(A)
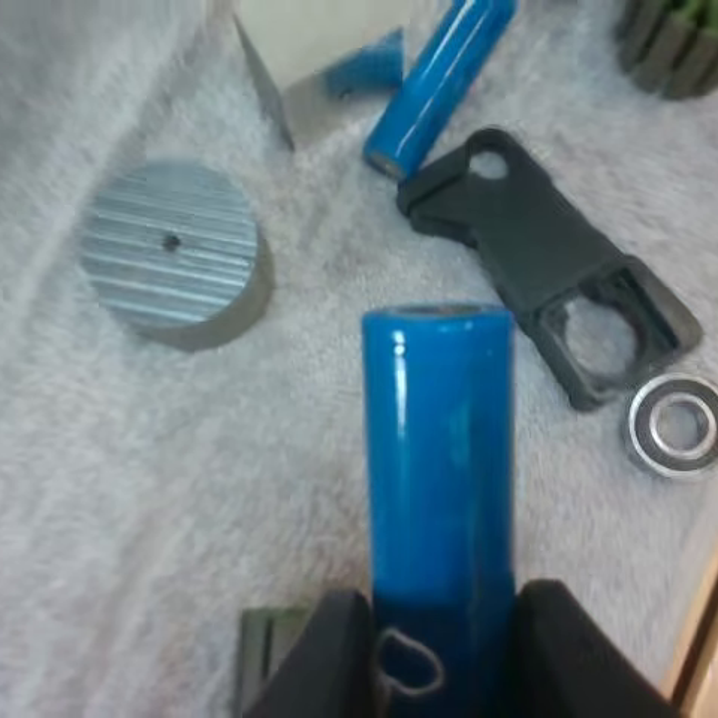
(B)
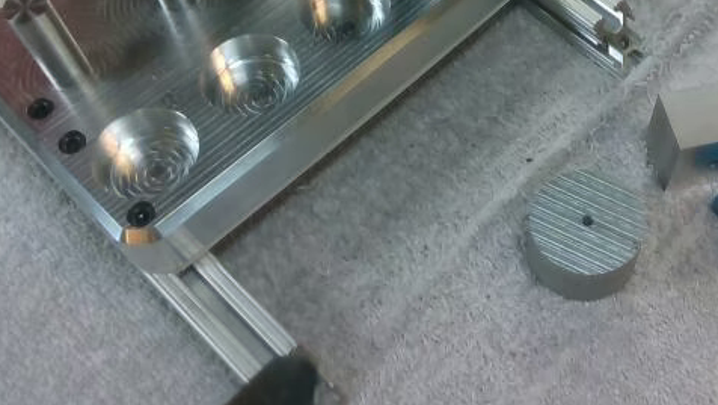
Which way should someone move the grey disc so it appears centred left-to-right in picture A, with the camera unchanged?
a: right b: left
a: right
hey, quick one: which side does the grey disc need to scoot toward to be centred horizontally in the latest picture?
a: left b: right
a: left
